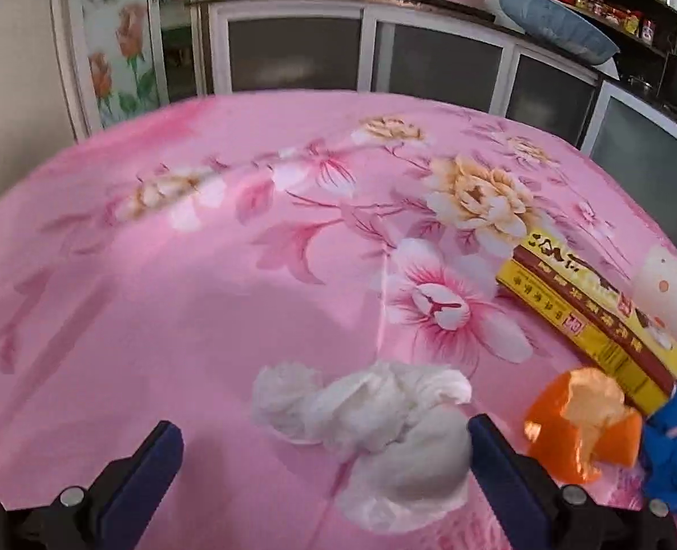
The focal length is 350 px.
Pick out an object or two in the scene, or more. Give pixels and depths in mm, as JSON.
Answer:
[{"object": "crumpled white tissue", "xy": [374, 432], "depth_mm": 97}]

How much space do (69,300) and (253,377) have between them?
116 mm

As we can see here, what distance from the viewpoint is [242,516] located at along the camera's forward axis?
9.4 cm

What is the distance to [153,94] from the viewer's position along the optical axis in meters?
1.702

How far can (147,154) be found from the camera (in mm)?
283

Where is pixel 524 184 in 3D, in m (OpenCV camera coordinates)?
(0.187, -0.097, 0.313)

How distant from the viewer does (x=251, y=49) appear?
828mm

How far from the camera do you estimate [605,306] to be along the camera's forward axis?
14.2cm

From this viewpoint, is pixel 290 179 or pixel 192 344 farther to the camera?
pixel 290 179

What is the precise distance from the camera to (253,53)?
2.750 ft

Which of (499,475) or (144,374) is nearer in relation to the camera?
(499,475)

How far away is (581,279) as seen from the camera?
155 millimetres

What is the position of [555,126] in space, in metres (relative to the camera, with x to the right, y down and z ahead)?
(0.865, -0.628, 1.125)

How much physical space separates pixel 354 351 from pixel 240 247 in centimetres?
9.1

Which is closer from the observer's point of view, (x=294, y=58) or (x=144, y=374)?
(x=144, y=374)

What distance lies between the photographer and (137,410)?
0.379ft

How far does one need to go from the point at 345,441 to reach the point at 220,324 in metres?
0.083
